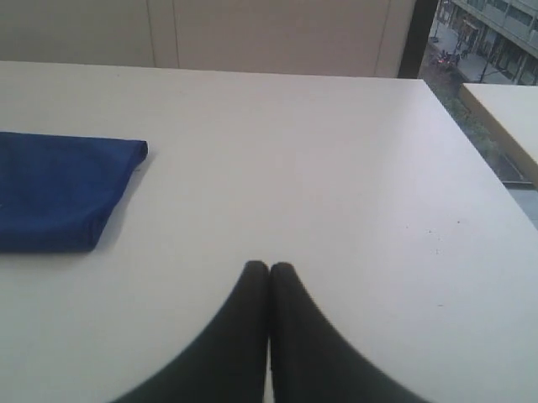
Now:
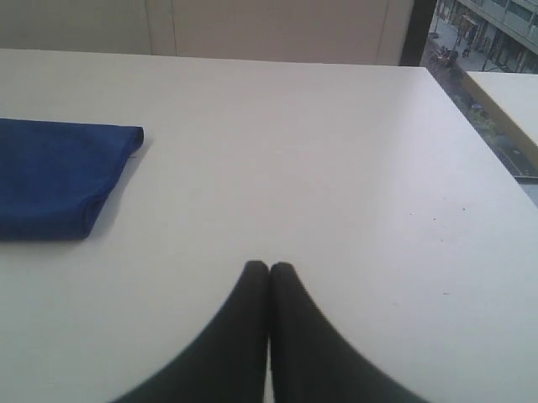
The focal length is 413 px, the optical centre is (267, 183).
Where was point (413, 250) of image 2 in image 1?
[408, 261]
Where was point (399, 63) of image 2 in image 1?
[398, 71]
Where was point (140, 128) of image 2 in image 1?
[144, 142]
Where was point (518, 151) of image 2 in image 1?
[514, 160]
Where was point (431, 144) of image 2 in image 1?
[428, 155]
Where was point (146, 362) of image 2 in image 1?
[151, 372]
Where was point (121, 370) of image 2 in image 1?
[127, 380]
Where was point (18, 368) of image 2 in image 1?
[28, 378]
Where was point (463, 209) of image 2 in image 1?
[458, 220]
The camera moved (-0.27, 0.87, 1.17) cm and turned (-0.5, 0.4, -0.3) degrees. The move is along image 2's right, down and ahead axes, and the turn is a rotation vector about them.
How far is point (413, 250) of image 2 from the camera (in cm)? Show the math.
In image 1: (408, 261)
Lens distortion: small
Corrected for the turn = (408, 261) rotated by (0.5, -0.4, 0.3) degrees = (404, 258)
Shift in x = 404 - 413 = -9 px, too small to triangulate
Depth: about 34.5 cm
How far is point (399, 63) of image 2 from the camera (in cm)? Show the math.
In image 1: (398, 71)
Lens distortion: small
Corrected for the turn = (398, 71) rotated by (0.5, -0.4, 0.3) degrees = (396, 68)
Shift in y = 68 - 63 = 5 px, too small to triangulate
Depth: about 86.7 cm
